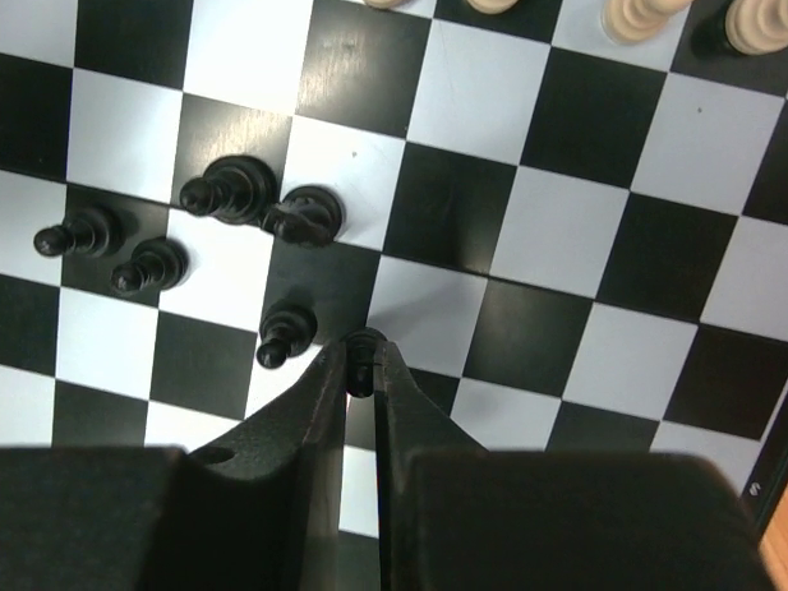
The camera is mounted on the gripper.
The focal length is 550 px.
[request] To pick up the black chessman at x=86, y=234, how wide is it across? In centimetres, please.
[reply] about 1.2 centimeters
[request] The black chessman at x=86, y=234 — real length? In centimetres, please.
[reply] about 2.4 centimeters
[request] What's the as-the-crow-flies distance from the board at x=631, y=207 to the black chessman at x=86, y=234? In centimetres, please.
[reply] about 15.1 centimeters
